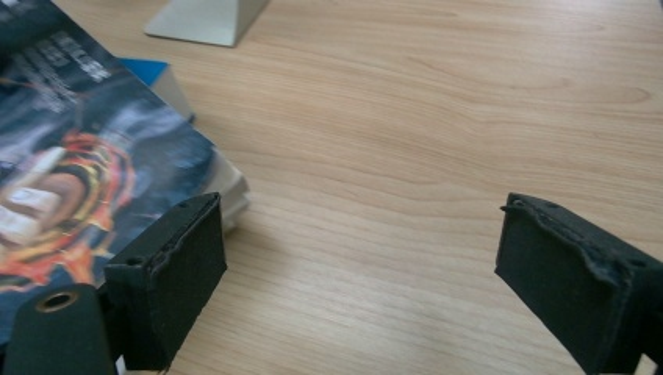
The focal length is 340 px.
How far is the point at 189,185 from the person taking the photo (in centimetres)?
11.9

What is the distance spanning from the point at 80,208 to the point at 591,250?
14.8 cm

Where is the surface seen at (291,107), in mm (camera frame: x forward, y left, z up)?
(210, 24, 49)

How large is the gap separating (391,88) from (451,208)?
0.290ft

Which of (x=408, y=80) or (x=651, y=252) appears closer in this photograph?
(x=651, y=252)

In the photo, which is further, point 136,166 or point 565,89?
point 565,89

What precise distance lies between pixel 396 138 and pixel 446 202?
1.83 inches

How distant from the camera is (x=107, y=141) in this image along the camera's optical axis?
0.134 meters

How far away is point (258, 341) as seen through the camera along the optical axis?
140mm

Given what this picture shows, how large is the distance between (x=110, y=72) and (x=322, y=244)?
0.422ft

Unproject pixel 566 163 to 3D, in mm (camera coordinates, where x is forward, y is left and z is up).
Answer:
(173, -121, 12)

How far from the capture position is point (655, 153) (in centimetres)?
17.2

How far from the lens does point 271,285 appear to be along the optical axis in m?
0.152

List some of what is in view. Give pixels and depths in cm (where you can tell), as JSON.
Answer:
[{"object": "comic book", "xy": [80, 174], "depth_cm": 12.6}, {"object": "blue book", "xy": [147, 74]}]

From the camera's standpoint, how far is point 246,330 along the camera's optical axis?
143mm

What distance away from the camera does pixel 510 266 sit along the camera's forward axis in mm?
91

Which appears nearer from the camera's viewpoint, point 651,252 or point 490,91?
point 651,252

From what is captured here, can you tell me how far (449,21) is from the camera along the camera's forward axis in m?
0.244
